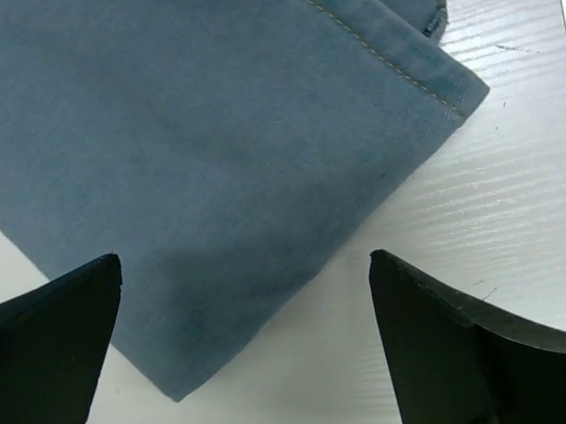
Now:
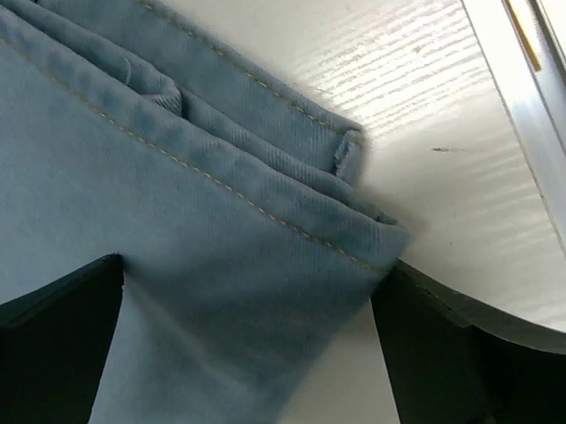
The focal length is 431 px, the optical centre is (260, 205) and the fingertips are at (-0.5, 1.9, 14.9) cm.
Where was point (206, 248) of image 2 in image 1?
[311, 84]
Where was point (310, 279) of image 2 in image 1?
[402, 115]
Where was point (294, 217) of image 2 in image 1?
[402, 59]
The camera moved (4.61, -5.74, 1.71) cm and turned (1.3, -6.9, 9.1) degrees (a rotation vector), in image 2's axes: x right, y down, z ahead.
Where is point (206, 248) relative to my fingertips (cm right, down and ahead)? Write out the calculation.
In image 1: (311, 84)
Lens distortion: small
Without the rotation = (311, 84) rotated by (-1.3, 6.9, -9.1) degrees = (344, 82)
Parallax in y = 82 − 248 = -166 px
Pixels from centre = 82 − 205 = -123 px
Depth = (focal length × move down − pixels from centre × move ahead) / parallax = (431 × (-5.74) − (-123) × 1.71) / (-166) = (-2473.94 − (-210.33)) / (-166) = -2263.61 / (-166) = 13.6 cm
Right of the camera = (x − centre x) × depth / focal length = (206 − 260) × 13.6 / 431 = -1.7 cm
Down from the camera = (y − centre y) × depth / focal length = (248 − 205) × 13.6 / 431 = 1.4 cm
Offset = (right, down, depth) − fingertips = (-1.7, 1.4, 13.6) − (-0.5, 1.9, 14.9) = (-1.2, -0.5, -1.3) cm
Between the fingers? maybe
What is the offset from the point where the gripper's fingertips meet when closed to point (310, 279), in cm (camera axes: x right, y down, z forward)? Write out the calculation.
In image 1: (402, 115)
Lens distortion: small
Without the rotation = (402, 115) rotated by (-1.3, 6.9, -9.1) degrees = (445, 95)
Parallax in y = 95 − 279 = -184 px
Pixels from centre = 95 − 205 = -110 px
Depth = (focal length × move down − pixels from centre × move ahead) / parallax = (431 × (-5.74) − (-110) × 1.71) / (-184) = (-2473.94 − (-188.1)) / (-184) = -2285.84 / (-184) = 12.4 cm
Right of the camera = (x − centre x) × depth / focal length = (310 − 260) × 12.4 / 431 = 1.4 cm
Down from the camera = (y − centre y) × depth / focal length = (279 − 205) × 12.4 / 431 = 2.1 cm
Offset = (right, down, depth) − fingertips = (1.4, 2.1, 12.4) − (-0.5, 1.9, 14.9) = (1.9, 0.2, -2.5) cm
Between the fingers? maybe
